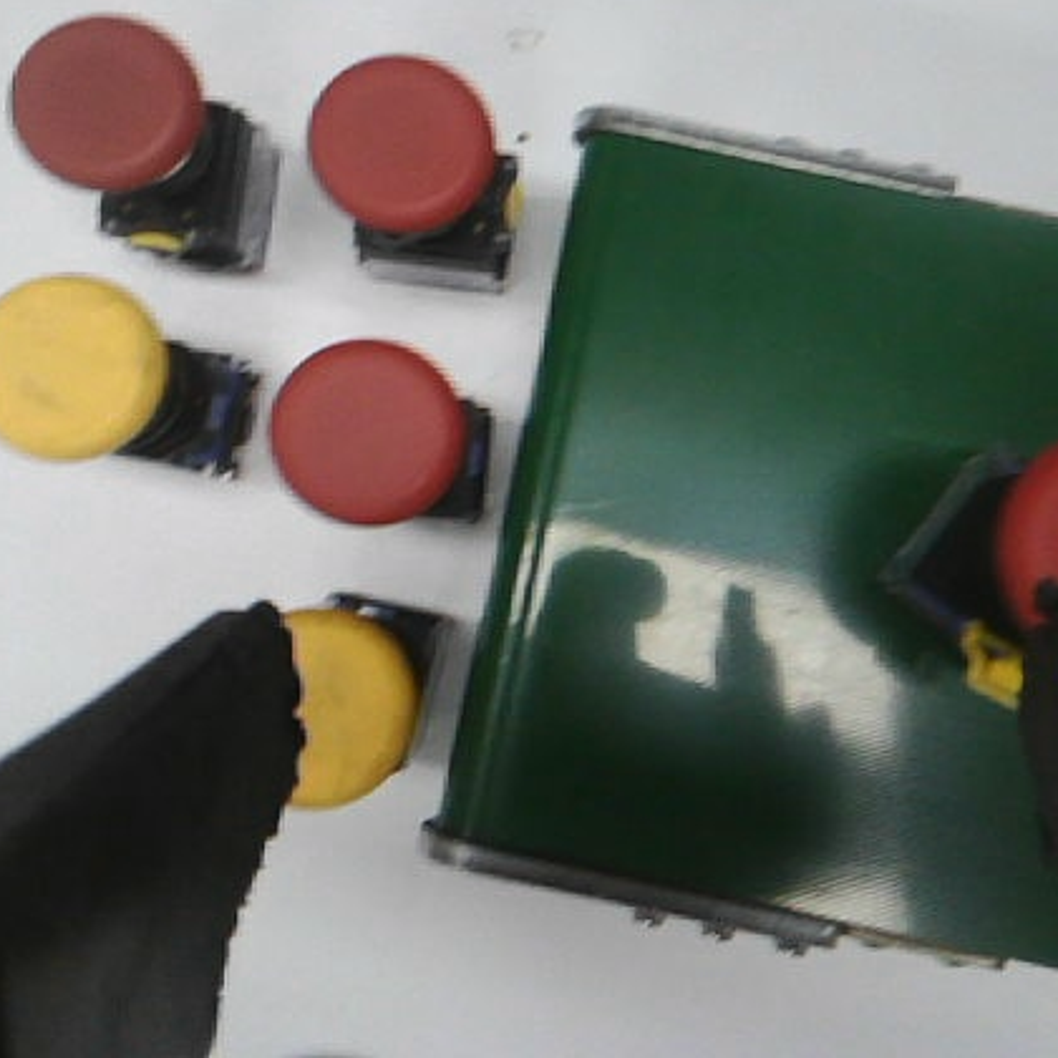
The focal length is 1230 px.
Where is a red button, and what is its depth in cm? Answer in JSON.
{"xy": [109, 112], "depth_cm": 24.9}
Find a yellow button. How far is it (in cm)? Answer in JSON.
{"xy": [64, 353], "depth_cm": 24.1}
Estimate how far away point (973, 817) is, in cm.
24.1
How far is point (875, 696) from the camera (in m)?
0.244
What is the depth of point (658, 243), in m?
0.256
